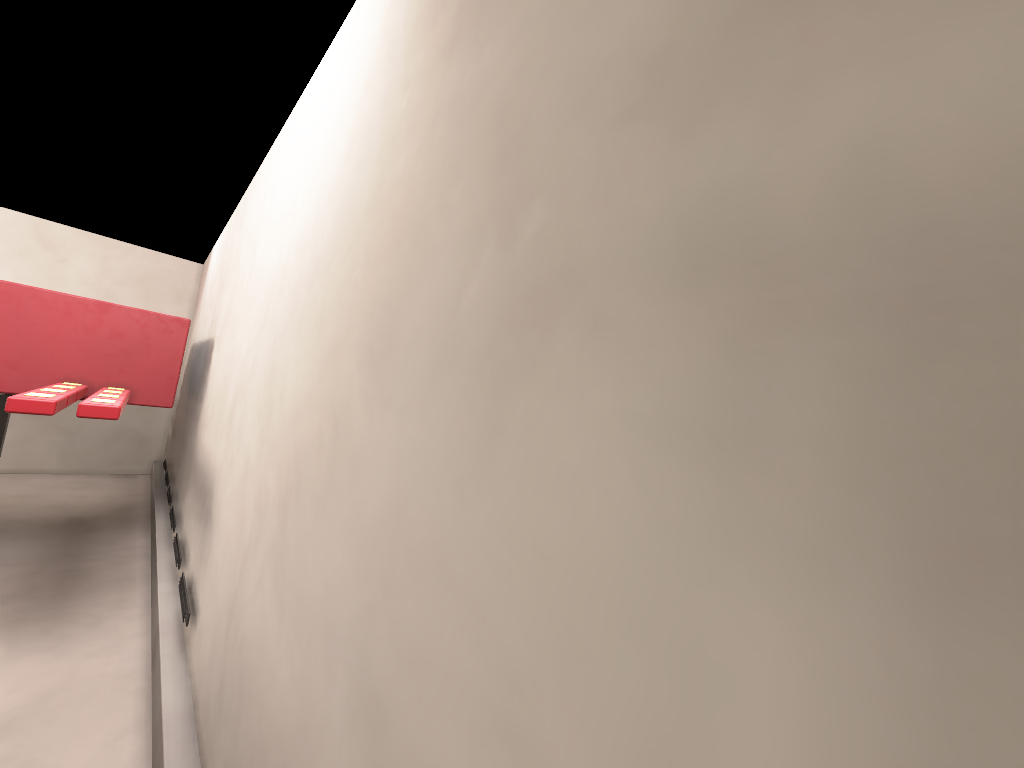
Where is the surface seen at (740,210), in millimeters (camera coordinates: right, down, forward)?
(122, -92, 214)

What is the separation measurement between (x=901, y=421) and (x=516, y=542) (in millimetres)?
227

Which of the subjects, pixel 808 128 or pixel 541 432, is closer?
pixel 808 128

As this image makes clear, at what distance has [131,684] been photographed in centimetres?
120.0

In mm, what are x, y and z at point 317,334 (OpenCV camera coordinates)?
(-356, -90, 735)

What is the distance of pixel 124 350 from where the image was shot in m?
1.764

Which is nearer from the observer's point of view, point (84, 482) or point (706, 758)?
point (706, 758)

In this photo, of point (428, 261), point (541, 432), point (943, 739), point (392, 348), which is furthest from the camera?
point (392, 348)

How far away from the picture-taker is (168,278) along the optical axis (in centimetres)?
339.6

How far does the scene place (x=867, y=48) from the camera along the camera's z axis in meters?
0.184

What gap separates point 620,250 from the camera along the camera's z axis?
0.877ft

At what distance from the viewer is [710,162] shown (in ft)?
0.757

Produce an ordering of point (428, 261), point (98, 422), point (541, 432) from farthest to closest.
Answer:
point (98, 422)
point (428, 261)
point (541, 432)

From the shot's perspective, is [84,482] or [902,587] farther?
[84,482]

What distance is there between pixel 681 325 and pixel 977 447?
0.123m

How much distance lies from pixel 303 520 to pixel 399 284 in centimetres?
40.8

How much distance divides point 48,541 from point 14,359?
3.399 ft

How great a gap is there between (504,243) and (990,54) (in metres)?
0.282

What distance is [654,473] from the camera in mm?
226

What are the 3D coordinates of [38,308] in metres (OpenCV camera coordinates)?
(-1.877, -0.299, 1.595)

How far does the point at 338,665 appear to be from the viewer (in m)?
0.470

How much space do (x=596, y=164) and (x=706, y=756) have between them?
1.156 ft

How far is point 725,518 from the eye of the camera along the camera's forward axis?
196 millimetres
